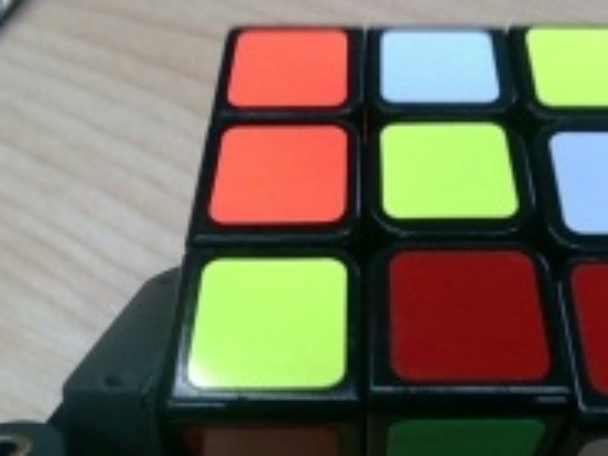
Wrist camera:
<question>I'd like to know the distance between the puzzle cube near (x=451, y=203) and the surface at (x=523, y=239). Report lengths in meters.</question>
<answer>Close to 0.008 m.</answer>
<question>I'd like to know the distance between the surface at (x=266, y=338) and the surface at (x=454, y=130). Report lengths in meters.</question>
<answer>Close to 0.031 m.</answer>
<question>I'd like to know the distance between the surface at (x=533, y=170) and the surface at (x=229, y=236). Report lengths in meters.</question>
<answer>Close to 0.033 m.</answer>
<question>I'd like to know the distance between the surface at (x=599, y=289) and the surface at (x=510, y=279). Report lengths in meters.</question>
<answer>Close to 0.009 m.</answer>
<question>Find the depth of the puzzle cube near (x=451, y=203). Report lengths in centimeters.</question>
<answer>7.2 cm, roughly.</answer>
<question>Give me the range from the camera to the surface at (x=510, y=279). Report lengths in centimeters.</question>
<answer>It's about 6.6 cm away.</answer>
